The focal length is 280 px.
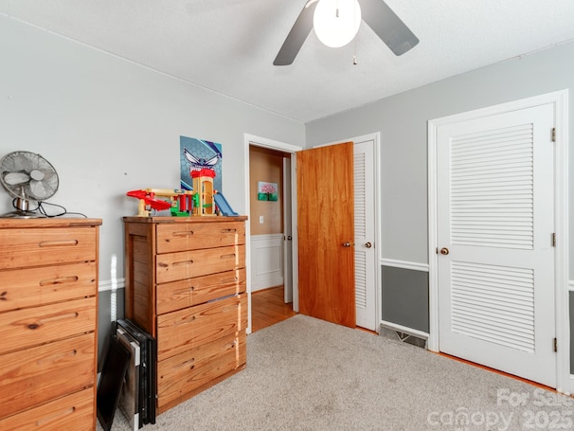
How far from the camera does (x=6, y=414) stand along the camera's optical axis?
126 cm

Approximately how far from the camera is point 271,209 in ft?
15.4

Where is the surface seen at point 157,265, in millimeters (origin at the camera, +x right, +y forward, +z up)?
(-812, 1744, -316)

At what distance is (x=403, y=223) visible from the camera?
8.78 feet

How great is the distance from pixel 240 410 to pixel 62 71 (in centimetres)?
249

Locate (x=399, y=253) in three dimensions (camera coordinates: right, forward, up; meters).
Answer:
(1.11, 2.71, -0.38)

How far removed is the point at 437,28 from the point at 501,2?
327 mm

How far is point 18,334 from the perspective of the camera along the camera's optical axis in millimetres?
1288

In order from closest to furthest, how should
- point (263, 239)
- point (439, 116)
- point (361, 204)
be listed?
point (439, 116), point (361, 204), point (263, 239)

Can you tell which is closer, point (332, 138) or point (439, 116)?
point (439, 116)

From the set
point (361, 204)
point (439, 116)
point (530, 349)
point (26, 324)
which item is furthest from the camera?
point (361, 204)

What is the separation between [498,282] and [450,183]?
885mm

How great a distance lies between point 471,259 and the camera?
2278mm

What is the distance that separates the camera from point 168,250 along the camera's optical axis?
1.79 m

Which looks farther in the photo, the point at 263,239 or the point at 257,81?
the point at 263,239

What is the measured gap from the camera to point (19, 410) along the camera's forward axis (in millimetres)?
1287

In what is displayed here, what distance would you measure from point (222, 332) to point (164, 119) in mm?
1763

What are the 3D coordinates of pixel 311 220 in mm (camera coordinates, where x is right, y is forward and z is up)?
(293, 3308, -57)

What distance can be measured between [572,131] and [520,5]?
936 mm

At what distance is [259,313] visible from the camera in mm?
3512

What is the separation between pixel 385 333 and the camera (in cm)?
277

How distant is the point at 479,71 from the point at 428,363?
244 centimetres

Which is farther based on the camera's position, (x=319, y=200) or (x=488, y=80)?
(x=319, y=200)
